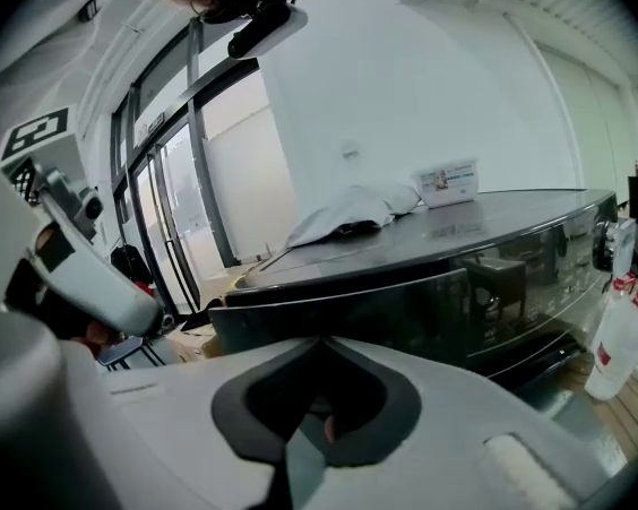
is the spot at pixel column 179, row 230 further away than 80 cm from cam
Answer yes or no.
yes
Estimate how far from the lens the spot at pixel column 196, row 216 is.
152 cm
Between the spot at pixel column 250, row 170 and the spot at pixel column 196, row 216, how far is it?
80 cm
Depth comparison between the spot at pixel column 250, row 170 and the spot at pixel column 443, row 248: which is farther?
the spot at pixel column 250, row 170
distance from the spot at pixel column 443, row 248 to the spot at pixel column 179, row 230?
231 cm
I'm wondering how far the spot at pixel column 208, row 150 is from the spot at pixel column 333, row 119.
130 cm
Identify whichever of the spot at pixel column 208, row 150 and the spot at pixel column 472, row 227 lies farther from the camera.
the spot at pixel column 208, row 150
